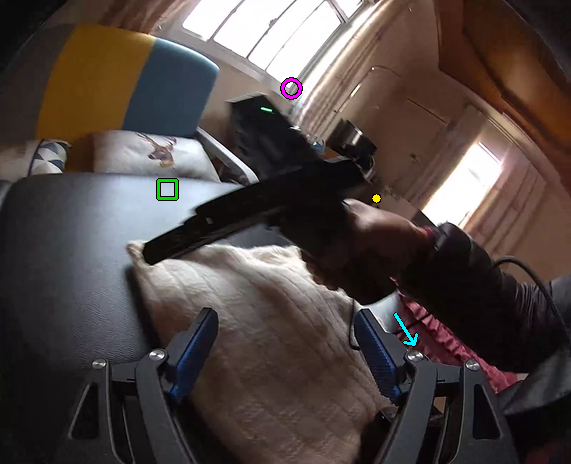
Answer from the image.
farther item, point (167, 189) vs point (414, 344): point (414, 344)
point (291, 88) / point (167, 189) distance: 64 inches
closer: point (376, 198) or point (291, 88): point (291, 88)
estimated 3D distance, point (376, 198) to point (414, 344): 89 inches
